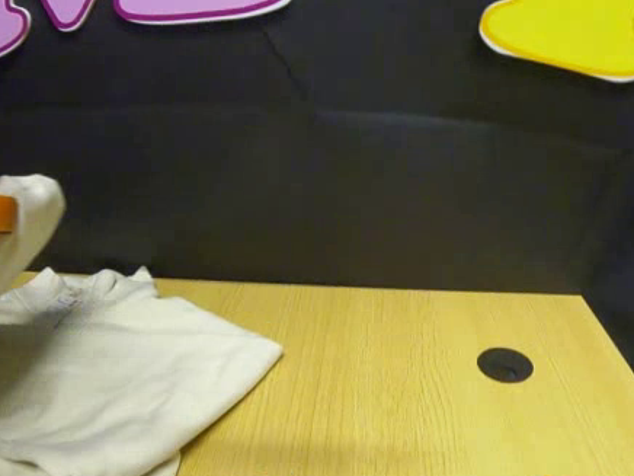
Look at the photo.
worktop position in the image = (409, 393)
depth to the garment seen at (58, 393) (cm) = 35
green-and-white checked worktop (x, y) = not visible
